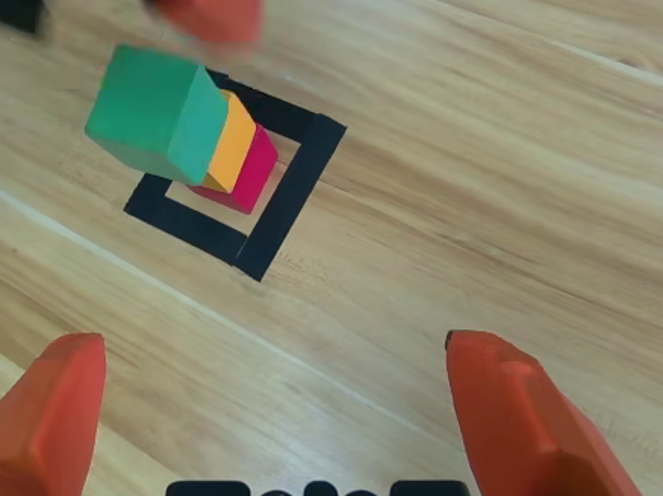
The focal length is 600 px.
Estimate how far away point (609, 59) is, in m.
0.307
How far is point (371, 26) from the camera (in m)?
0.345
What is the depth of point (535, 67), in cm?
31.7
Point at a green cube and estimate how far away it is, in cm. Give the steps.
Pixel: (159, 111)
Edge pixels: (100, 91), (218, 135)
Size in pixels = √((218 - 100)² + (135 - 91)²) = 126 px
Real size ≈ 5.3 cm
Depth = focal length · real size / size in pixels = 600 · 5.3 / 126 = 25.2 cm
